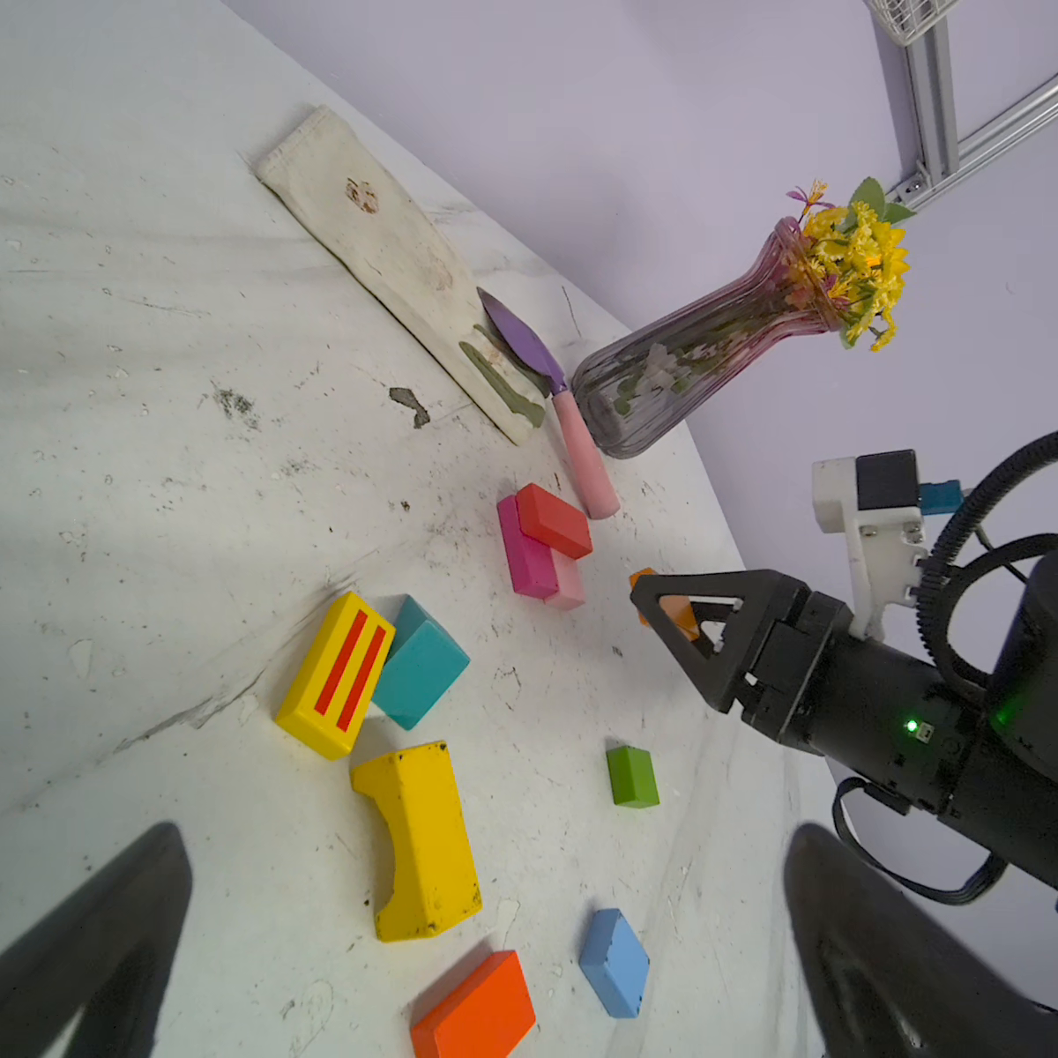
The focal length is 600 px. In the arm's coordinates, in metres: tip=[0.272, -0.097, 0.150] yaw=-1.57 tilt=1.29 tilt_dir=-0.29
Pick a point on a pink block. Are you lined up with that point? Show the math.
Pink block: at (528, 556)
Going straight down, the gripper lands at: (139, 956)
Gap right in the picture ≈ 0.155 m
Gap up in the picture ≈ 0.203 m
Picture right, in the arm's axes = (cos(yaw), sin(yaw)) = (cos(-1.57), sin(-1.57)) = (0.001, -1.000)
Picture up, in the arm's axes = (-sin(yaw), cos(yaw)) = (1.000, 0.001)
Move = gap right × picture right + gap up × picture up = 0.155 × (0.001, -1.000) + 0.203 × (1.000, 0.001) = (0.203, -0.155) m
Goal = tip + move = (0.272, -0.097) + (0.203, -0.155) = (0.475, -0.252) m
Distance to move = √(0.203² + (-0.155)²) = 0.255 m
Lined up (within 0.02 m)? 0.255 ≥ 0.02, so no
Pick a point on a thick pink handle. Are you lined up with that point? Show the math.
Thick pink handle: at (592, 482)
Going straight down, the gripper lands at: (139, 956)
Gap right in the picture ≈ 0.234 m
Gap up in the picture ≈ 0.312 m
Picture right, in the arm's axes = (cos(yaw), sin(yaw)) = (cos(-1.57), sin(-1.57)) = (0.001, -1.000)
Picture up, in the arm's axes = (-sin(yaw), cos(yaw)) = (1.000, 0.001)
Move = gap right × picture right + gap up × picture up = 0.234 × (0.001, -1.000) + 0.312 × (1.000, 0.001) = (0.312, -0.234) m
Goal = tip + move = (0.272, -0.097) + (0.312, -0.234) = (0.584, -0.331) m
Distance to move = √(0.312² + (-0.234)²) = 0.390 m
Lined up (within 0.02 m)? 0.390 ≥ 0.02, so no
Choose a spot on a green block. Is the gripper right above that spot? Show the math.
Green block: at (628, 762)
Going straight down, the gripper lands at: (139, 956)
Gap right in the picture ≈ 0.246 m
Gap up in the picture ≈ 0.107 m
Picture right, in the arm's axes = (cos(yaw), sin(yaw)) = (cos(-1.57), sin(-1.57)) = (0.001, -1.000)
Picture up, in the arm's axes = (-sin(yaw), cos(yaw)) = (1.000, 0.001)
Move = gap right × picture right + gap up × picture up = 0.246 × (0.001, -1.000) + 0.107 × (1.000, 0.001) = (0.107, -0.246) m
Goal = tip + move = (0.272, -0.097) + (0.107, -0.246) = (0.379, -0.343) m
Distance to move = √(0.107² + (-0.246)²) = 0.268 m
Lined up (within 0.02 m)? 0.268 ≥ 0.02, so no
